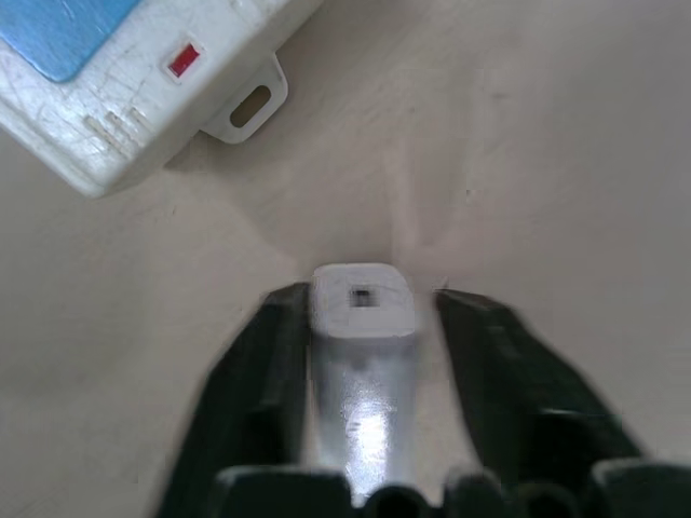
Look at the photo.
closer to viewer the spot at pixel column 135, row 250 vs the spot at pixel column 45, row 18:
spot at pixel column 45, row 18
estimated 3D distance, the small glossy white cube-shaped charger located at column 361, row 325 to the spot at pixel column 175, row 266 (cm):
5.3
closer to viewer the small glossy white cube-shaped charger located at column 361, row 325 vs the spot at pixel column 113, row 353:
small glossy white cube-shaped charger located at column 361, row 325
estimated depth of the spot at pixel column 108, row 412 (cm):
12.5
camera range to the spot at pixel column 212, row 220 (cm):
10.7
